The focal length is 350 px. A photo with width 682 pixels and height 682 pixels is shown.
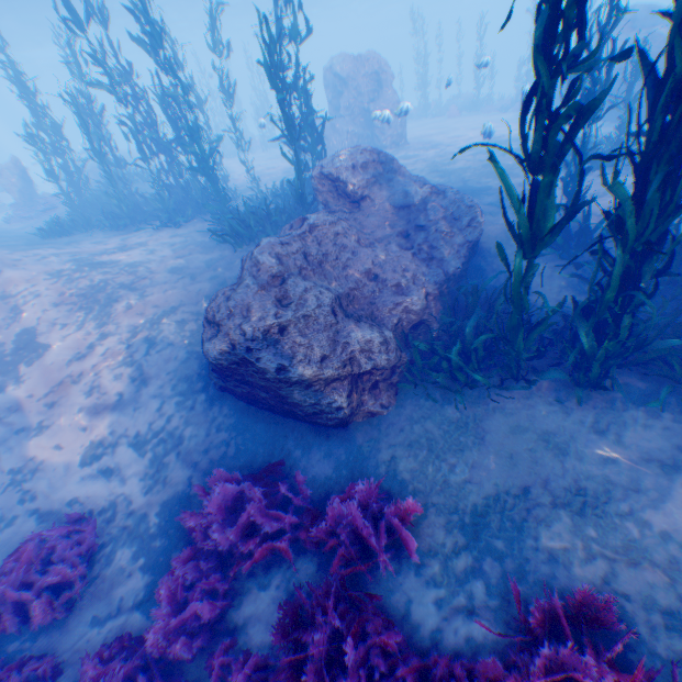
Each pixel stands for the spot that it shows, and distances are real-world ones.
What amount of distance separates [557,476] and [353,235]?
531 centimetres

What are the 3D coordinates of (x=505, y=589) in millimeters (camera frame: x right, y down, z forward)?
(1672, 2516, 3551)

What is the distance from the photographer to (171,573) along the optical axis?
4668 millimetres

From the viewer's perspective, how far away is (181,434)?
6360 mm

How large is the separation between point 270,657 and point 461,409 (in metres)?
3.95

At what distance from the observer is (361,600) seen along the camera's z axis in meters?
3.68

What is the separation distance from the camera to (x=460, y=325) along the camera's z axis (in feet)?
20.8

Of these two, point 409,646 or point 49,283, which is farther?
point 49,283

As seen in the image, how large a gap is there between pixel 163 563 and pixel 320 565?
2490 mm

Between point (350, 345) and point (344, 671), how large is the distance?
149 inches

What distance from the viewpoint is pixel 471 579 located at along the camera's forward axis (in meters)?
3.69

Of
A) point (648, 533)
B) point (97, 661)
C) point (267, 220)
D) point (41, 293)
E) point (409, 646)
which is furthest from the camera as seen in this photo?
point (267, 220)

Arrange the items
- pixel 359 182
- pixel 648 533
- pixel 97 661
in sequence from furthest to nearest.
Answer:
pixel 359 182, pixel 97 661, pixel 648 533

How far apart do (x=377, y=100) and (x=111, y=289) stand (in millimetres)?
17065

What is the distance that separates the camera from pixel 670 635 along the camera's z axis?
9.96 feet

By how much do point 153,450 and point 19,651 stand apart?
9.21 ft

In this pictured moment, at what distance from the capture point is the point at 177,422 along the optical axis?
255 inches

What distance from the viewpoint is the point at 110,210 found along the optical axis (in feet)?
49.7

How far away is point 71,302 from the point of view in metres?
8.38

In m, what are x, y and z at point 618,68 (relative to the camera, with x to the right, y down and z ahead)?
(10.78, -10.57, 13.48)

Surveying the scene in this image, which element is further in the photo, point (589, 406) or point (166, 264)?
point (166, 264)

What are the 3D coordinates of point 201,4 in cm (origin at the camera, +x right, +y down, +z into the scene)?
(-1433, -3456, 3622)

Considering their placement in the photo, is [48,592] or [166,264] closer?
[48,592]
